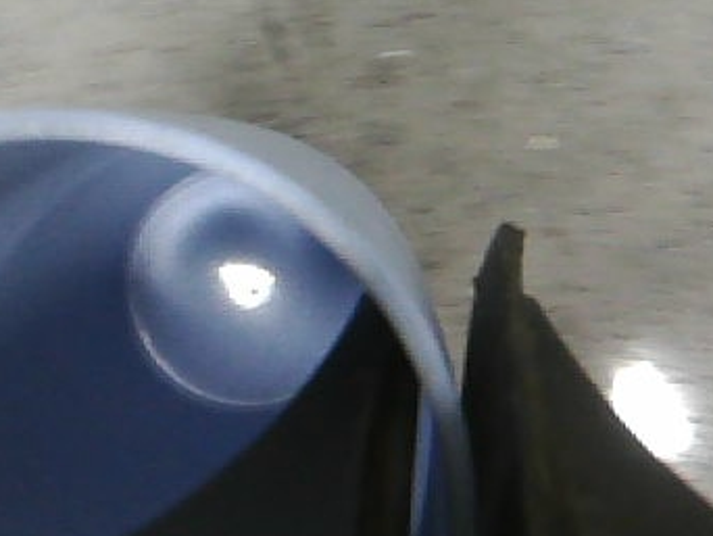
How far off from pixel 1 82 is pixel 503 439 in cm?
20.9

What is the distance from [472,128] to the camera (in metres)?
0.26

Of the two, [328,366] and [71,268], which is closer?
[328,366]

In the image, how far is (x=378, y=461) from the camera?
0.09 metres

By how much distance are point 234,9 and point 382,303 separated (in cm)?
17.5

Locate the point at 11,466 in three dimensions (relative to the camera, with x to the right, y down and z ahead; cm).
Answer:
(-4.8, 2.7, 15.6)

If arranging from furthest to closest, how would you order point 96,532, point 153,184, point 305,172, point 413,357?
point 153,184
point 96,532
point 305,172
point 413,357

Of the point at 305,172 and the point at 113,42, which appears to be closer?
the point at 305,172

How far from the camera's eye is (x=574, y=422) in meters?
0.09

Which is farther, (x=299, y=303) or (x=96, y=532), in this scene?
(x=299, y=303)

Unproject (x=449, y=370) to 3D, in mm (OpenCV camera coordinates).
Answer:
(9, 10, 105)

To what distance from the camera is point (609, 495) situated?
79 mm

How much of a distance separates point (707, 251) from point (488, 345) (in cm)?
15.7

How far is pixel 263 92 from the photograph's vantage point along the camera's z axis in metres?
0.26

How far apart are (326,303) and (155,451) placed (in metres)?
0.04

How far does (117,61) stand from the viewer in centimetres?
26.3

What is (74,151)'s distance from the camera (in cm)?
15.0

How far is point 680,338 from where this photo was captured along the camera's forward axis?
0.25 meters

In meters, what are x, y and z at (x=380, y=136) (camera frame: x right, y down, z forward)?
(0.006, -0.033, 0.257)

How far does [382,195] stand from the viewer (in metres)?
0.26

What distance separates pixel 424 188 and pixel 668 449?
8.7 cm

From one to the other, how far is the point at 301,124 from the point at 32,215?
0.11m

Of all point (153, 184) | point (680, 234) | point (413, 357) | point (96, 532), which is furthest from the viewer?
point (680, 234)
